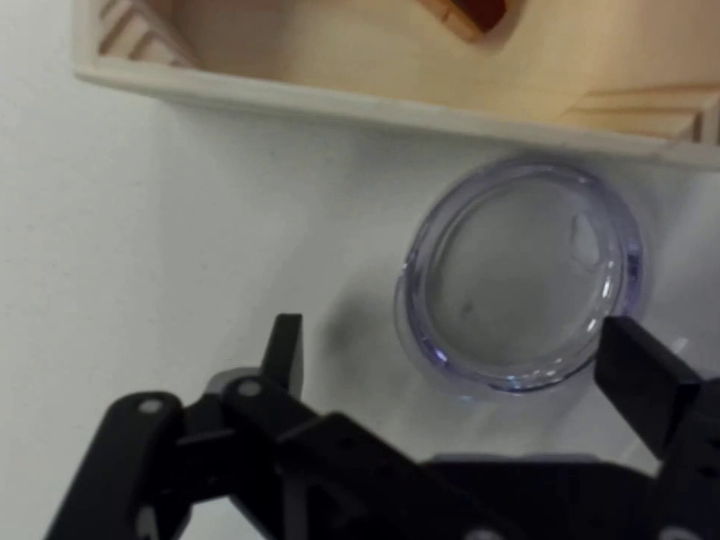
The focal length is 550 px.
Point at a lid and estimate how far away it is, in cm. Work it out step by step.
Position in the image: (525, 263)
Endpoints: (487, 386), (560, 165)
Size in the image = sqrt((560 - 487)^2 + (386 - 165)^2) = 233 px
Physical size: about 7.7 cm
Distance from the camera = focal length * physical size / size in the image = 550 * 7.7 / 233 = 18.2 cm
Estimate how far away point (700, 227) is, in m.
0.185
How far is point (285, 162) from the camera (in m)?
0.166
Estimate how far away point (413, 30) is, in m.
0.158
